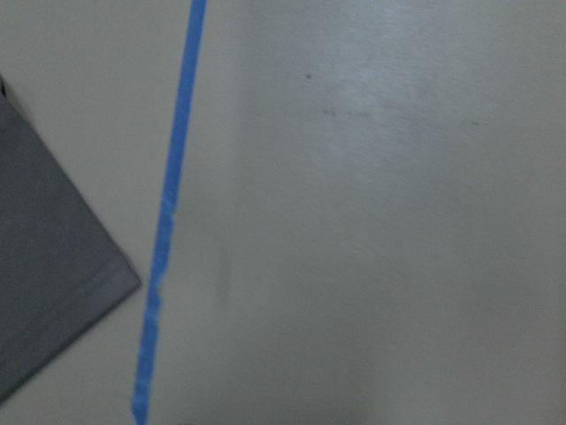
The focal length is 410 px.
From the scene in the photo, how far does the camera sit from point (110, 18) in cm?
27.0

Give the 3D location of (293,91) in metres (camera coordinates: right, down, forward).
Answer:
(0.006, -0.073, 0.251)

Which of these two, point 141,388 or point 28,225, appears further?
point 28,225

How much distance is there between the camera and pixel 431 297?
22.7cm

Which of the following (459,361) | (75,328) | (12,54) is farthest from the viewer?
(12,54)

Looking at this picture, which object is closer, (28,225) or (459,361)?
(459,361)

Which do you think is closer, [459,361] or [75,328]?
[459,361]

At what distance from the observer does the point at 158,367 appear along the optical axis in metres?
0.235

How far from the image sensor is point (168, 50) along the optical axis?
10.33 inches

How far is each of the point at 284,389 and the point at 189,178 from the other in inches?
5.27

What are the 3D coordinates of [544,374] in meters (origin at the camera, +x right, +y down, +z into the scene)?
(0.139, 0.087, 0.217)

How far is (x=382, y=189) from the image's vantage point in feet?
0.781

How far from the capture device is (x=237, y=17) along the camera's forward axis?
0.261m

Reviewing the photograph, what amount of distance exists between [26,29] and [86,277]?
0.174 m

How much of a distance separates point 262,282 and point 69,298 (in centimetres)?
11.7

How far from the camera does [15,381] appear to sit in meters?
0.242

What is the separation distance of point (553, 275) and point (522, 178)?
5.6 cm

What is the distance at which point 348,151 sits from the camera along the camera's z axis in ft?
0.797

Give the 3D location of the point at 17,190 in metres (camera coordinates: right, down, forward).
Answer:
(-0.169, -0.013, 0.259)

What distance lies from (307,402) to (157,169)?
0.530ft

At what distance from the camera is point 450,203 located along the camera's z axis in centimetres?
23.4

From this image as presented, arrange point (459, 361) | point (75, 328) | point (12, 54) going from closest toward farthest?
point (459, 361)
point (75, 328)
point (12, 54)

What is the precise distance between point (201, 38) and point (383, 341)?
21.5 centimetres
